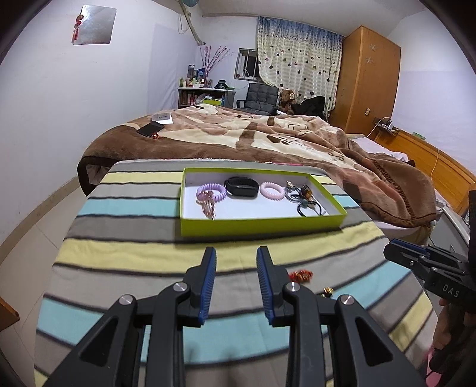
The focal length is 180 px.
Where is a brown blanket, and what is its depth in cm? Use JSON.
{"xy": [392, 190], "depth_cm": 62.1}
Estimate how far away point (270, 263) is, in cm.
9.8
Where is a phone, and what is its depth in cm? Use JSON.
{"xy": [152, 126], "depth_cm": 79.4}
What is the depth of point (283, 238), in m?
0.259
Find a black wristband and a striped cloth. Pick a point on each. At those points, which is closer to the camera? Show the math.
Black wristband: at (243, 187), depth ~ 32.6 cm
Striped cloth: at (123, 245), depth ~ 20.5 cm
Comparison: 20.5 < 32.6
Answer: striped cloth
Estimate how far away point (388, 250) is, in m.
0.138
